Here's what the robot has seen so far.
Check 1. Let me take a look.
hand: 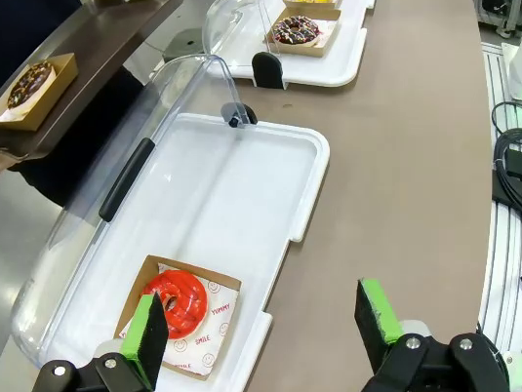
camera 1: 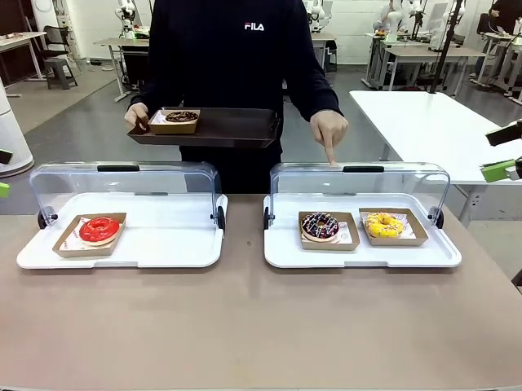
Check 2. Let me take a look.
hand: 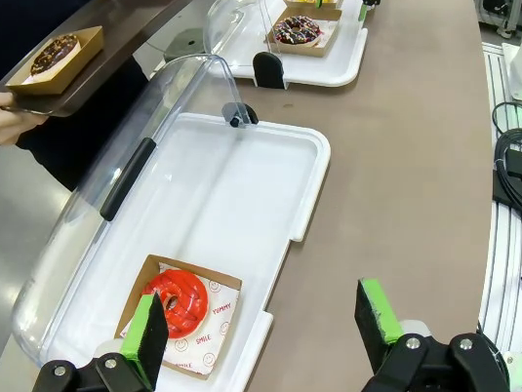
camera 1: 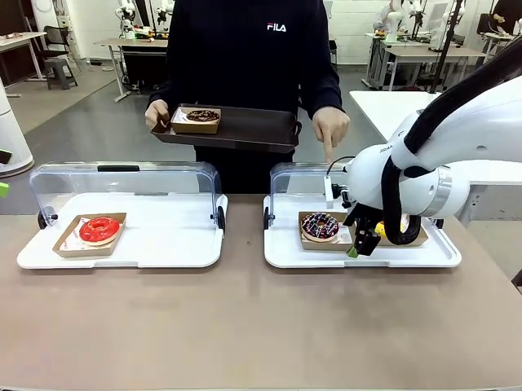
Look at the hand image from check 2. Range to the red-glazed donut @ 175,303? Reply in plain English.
41.6 cm.

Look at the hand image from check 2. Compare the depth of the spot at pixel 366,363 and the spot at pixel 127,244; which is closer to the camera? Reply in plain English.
Going with the spot at pixel 366,363.

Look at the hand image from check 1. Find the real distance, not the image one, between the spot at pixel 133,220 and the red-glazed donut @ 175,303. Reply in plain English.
About 17.8 cm.

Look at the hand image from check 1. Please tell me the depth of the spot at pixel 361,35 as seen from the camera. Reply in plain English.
I'd say 62.6 cm.

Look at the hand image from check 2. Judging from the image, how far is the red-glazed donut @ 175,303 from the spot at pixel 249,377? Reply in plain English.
Around 12.8 cm.

